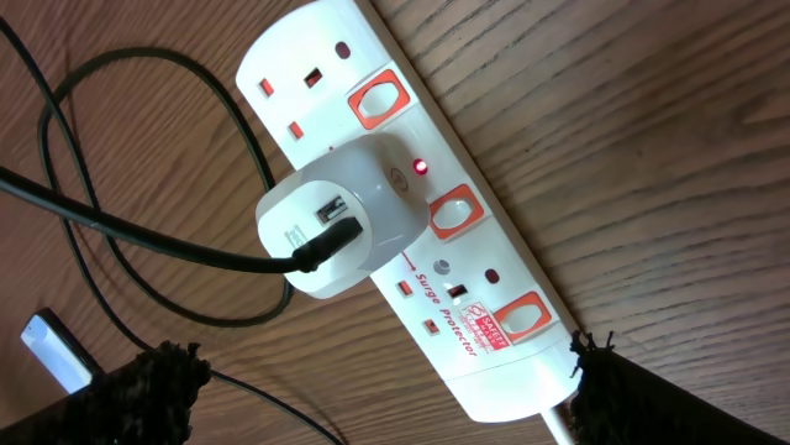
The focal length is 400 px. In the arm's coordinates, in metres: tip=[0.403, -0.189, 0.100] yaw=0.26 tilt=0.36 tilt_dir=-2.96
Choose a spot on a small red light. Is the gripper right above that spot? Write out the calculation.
Small red light: pixel (421, 167)
Spot straight below the gripper: (461, 233)
Gap right in the picture ≈ -0.018 m
Gap up in the picture ≈ 0.025 m
Picture right, in the arm's axes = (cos(yaw), sin(yaw)) = (cos(0.26), sin(0.26)) = (0.966, 0.257)
Picture up, in the arm's axes = (-sin(yaw), cos(yaw)) = (-0.257, 0.966)
Move = gap right × picture right + gap up × picture up = -0.018 × (0.966, 0.257) + 0.025 × (-0.257, 0.966) = (-0.024, 0.020) m
New position = tip + move = (0.403, -0.189) + (-0.024, 0.020) = (0.379, -0.169) m
Length of the move = √((-0.024)² + 0.020²) = 0.031 m
Lined up (within 0.02 m)? 0.031 ≥ 0.02, so no
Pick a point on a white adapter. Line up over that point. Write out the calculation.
White adapter: pixel (354, 183)
Spot straight below the gripper: (461, 233)
Gap right in the picture ≈ -0.031 m
Gap up in the picture ≈ 0.027 m
Picture right, in the arm's axes = (cos(yaw), sin(yaw)) = (cos(0.26), sin(0.26)) = (0.966, 0.257)
Picture up, in the arm's axes = (-sin(yaw), cos(yaw)) = (-0.257, 0.966)
Move = gap right × picture right + gap up × picture up = -0.031 × (0.966, 0.257) + 0.027 × (-0.257, 0.966) = (-0.037, 0.018) m
New position = tip + move = (0.403, -0.189) + (-0.037, 0.018) = (0.366, -0.171) m
Length of the move = √((-0.037)² + 0.018²) = 0.041 m
Already lined up (within 0.02 m)? 0.041 ≥ 0.02, so no
